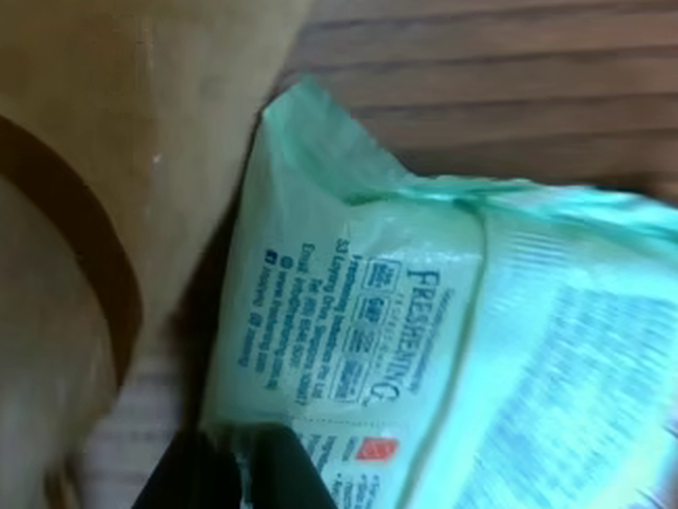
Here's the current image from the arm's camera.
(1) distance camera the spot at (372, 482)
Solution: In camera coordinates, the spot at (372, 482) has a depth of 3.9 in.
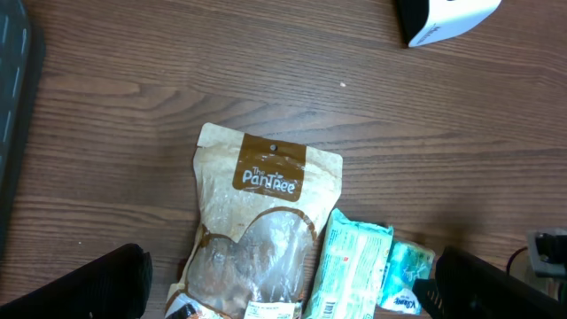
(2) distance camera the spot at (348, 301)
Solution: In camera coordinates, the spot at (348, 301) has a depth of 12.2 in.
